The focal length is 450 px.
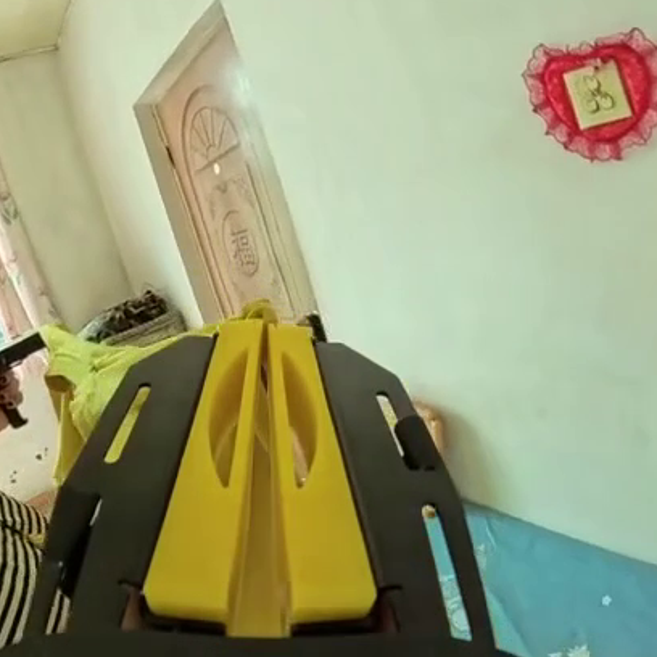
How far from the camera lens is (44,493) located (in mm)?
2930

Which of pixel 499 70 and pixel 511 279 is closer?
pixel 499 70

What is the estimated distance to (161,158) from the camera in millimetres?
2260

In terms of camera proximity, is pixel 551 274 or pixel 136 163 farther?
pixel 136 163

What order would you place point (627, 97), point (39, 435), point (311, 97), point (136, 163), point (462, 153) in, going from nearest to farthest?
point (627, 97) < point (462, 153) < point (311, 97) < point (136, 163) < point (39, 435)

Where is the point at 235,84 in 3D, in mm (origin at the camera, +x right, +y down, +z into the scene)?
(-336, -954, 1582)

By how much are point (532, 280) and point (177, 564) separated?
106.4 centimetres

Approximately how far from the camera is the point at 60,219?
290.8 cm

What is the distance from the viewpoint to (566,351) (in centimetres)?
98.6

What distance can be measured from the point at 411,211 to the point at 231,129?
975 mm

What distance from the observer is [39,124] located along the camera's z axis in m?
2.710

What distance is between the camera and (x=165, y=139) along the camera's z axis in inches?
87.08

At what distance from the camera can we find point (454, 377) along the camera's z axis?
1.283m

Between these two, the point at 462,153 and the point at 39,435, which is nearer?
the point at 462,153

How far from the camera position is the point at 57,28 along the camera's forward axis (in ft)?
7.941

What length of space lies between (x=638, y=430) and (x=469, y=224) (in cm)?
62.7

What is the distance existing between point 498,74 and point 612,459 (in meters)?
0.913

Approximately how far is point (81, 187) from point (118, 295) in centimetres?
89.4

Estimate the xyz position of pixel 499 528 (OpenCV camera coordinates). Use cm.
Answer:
(53.6, 59.7, 125.0)

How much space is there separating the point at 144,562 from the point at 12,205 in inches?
140.14

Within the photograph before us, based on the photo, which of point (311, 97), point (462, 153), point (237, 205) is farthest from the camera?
point (237, 205)

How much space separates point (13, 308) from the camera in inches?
107.47

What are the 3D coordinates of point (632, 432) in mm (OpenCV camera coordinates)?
(714, 233, 914)
